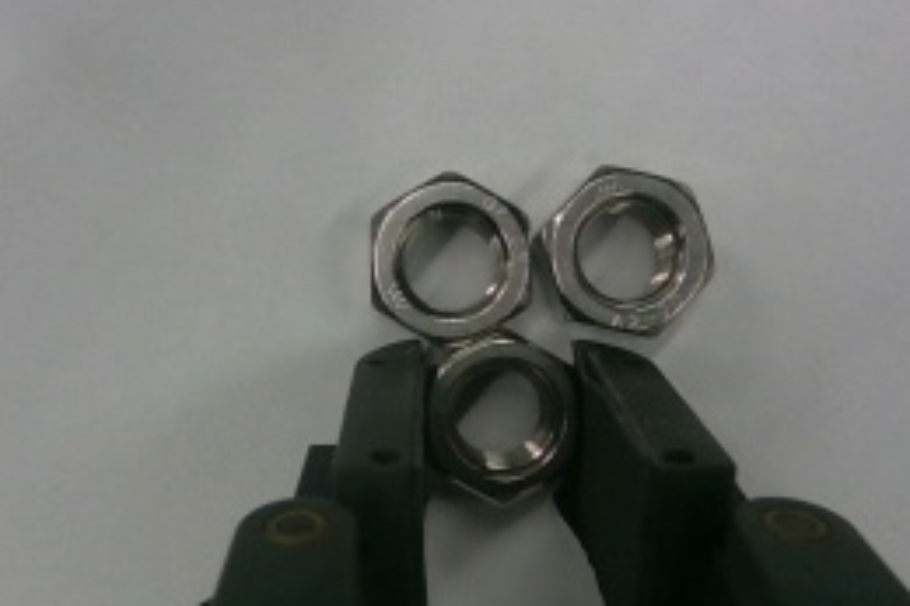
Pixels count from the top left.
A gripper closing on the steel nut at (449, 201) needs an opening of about 0.8 in.
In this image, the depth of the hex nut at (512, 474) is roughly 3.6 in.
